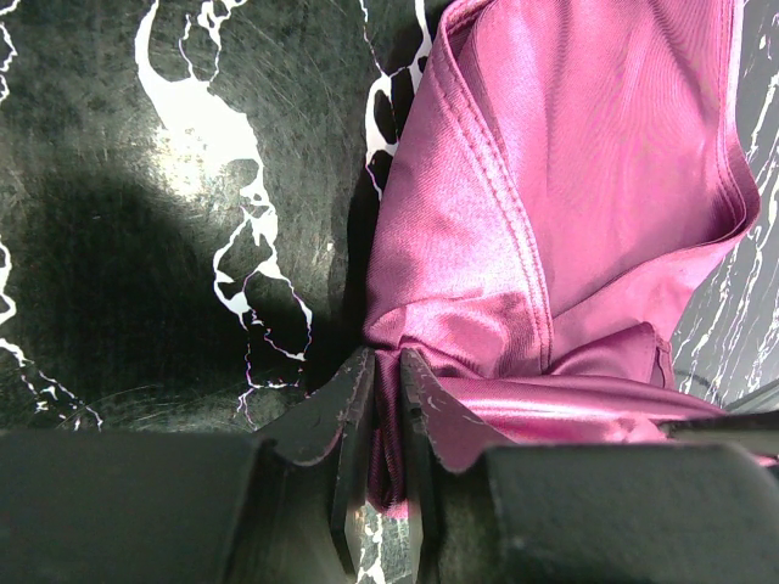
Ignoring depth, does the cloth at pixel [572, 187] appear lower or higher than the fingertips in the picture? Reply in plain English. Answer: The cloth at pixel [572, 187] is higher in the picture.
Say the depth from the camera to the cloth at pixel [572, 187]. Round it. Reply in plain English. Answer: The distance between the lens and the cloth at pixel [572, 187] is 7 inches.
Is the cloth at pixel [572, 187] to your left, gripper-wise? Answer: No.
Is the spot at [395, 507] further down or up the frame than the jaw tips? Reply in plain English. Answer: The spot at [395, 507] is further down in the frame.
